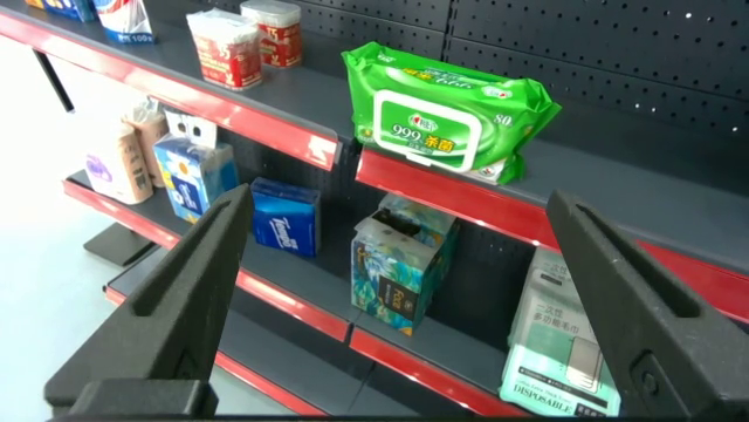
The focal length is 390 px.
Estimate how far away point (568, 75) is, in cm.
58.2
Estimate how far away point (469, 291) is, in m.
0.797
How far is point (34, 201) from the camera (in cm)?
201.4
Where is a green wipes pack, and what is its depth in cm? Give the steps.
Pixel: (448, 109)
Edge pixels: (350, 93), (534, 136)
Apparent size = sqrt((534 - 350)**2 + (136 - 93)**2) = 189 px
Real size ~ 19.3 cm
Distance from the camera = focal length * real size / apparent size = 390 * 19.3 / 189 = 39.8 cm
